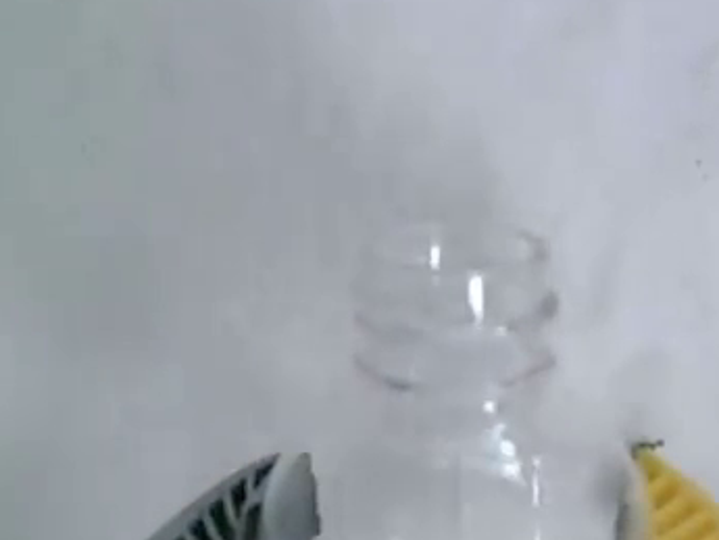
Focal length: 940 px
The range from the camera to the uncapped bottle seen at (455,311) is 15 centimetres.
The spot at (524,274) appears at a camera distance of 15 centimetres.
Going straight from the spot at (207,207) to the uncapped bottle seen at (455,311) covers 5 centimetres.
